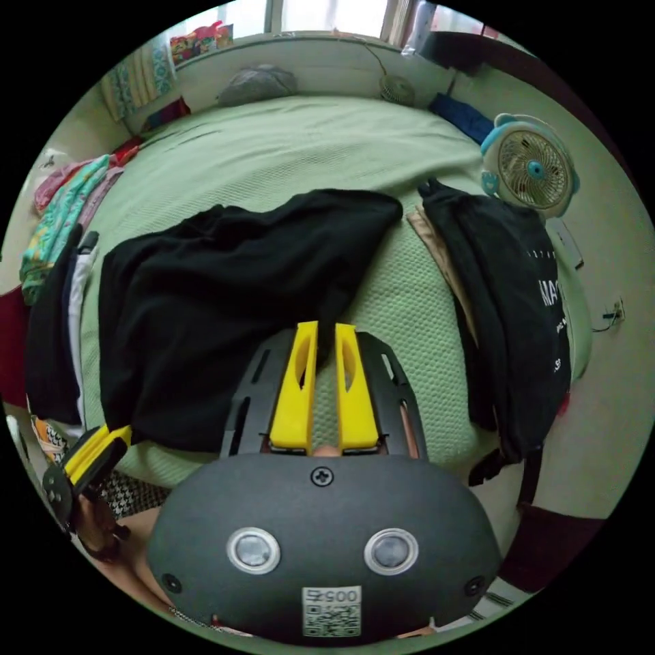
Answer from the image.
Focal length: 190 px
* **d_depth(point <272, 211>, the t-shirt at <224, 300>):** 30 mm
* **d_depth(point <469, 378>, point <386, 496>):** 132 mm
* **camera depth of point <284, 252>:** 174 mm
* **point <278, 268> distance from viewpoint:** 165 mm
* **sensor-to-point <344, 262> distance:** 176 mm
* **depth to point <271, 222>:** 183 mm
